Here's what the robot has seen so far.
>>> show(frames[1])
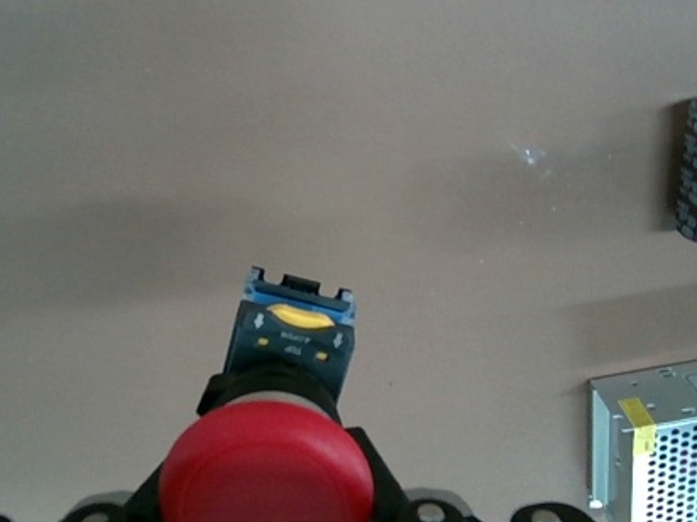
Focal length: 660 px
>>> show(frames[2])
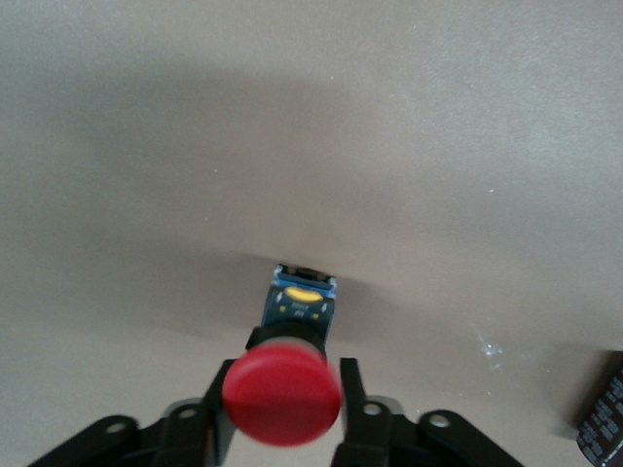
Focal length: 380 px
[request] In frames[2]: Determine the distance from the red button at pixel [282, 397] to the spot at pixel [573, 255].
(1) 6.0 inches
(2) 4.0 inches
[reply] (1) 6.0 inches
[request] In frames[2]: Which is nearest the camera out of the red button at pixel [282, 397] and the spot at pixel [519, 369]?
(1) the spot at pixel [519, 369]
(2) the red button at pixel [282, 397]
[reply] (2) the red button at pixel [282, 397]
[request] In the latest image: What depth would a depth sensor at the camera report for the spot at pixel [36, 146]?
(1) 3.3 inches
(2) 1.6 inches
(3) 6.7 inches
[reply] (3) 6.7 inches
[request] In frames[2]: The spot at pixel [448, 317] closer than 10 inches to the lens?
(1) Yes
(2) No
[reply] (1) Yes
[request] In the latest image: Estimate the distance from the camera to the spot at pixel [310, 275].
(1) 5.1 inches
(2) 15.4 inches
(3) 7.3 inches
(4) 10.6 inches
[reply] (3) 7.3 inches
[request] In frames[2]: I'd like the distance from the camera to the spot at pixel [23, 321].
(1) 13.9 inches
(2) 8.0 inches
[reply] (2) 8.0 inches
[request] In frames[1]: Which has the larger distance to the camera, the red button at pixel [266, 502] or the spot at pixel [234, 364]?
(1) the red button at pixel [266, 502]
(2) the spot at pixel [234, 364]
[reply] (2) the spot at pixel [234, 364]
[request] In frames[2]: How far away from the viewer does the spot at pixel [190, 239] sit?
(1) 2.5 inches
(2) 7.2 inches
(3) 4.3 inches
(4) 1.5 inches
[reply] (2) 7.2 inches
